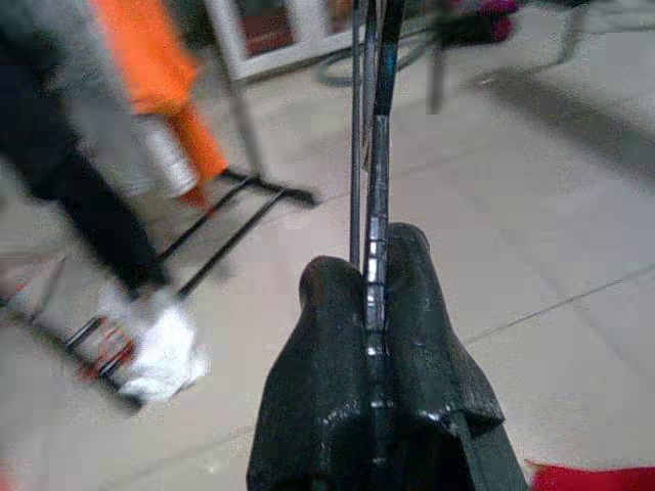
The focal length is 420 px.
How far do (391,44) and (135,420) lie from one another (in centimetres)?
93.4

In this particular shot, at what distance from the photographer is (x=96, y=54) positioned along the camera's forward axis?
24.13 inches

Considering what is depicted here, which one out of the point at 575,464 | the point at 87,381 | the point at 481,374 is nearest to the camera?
the point at 481,374

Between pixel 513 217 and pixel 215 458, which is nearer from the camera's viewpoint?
pixel 215 458

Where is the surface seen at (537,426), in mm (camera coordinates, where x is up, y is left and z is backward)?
(-314, -356, -722)

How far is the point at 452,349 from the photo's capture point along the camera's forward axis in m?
0.064

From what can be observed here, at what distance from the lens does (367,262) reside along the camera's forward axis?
0.247ft

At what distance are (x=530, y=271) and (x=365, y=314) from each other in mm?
950

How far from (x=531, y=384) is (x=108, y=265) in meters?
0.858

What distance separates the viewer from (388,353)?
0.217ft

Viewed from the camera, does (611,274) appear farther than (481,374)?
Yes

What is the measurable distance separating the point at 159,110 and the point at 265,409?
718 mm

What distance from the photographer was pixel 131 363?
34.31 inches

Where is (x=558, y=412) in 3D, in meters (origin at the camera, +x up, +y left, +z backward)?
(-0.295, -0.397, -0.732)

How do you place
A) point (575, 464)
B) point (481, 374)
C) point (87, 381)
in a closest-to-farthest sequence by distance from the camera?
point (481, 374) < point (575, 464) < point (87, 381)

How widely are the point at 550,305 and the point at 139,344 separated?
0.862 meters

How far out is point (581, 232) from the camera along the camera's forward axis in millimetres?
955

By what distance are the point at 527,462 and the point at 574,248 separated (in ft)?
1.588

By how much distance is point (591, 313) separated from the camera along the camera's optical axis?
837 mm

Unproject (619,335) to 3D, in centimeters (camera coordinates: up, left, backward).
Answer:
(-17.4, -55.3, -80.2)

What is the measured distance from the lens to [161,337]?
0.890 m

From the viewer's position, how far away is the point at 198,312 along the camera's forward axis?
0.973 m

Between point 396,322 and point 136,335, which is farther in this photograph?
point 136,335
